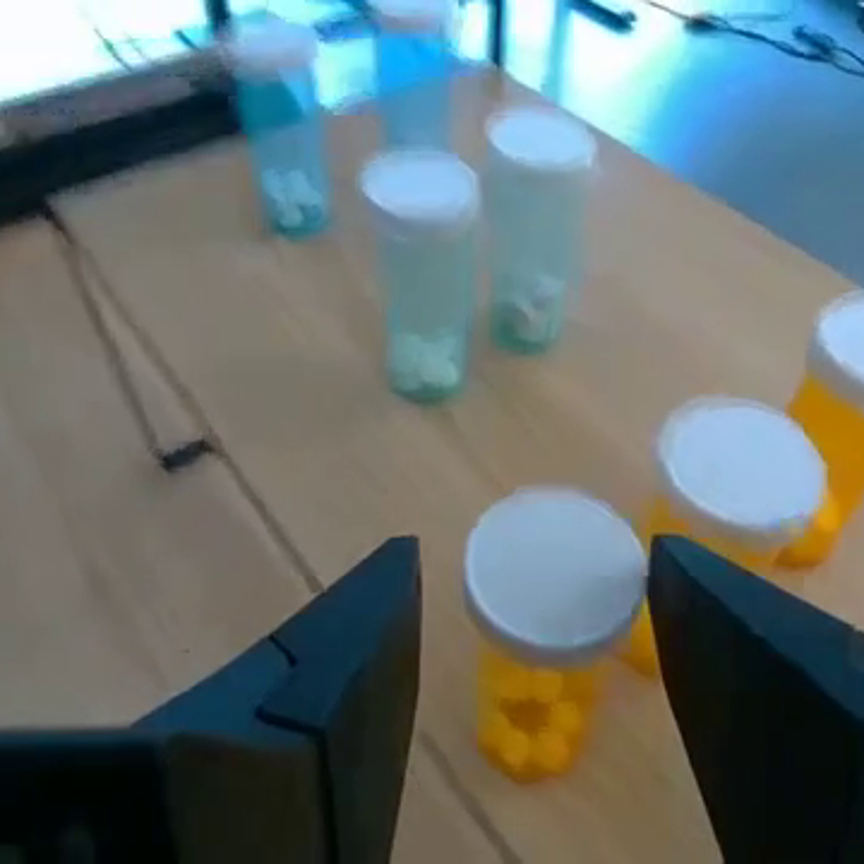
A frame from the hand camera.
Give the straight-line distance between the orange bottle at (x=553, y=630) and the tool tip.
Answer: approx. 0.009m
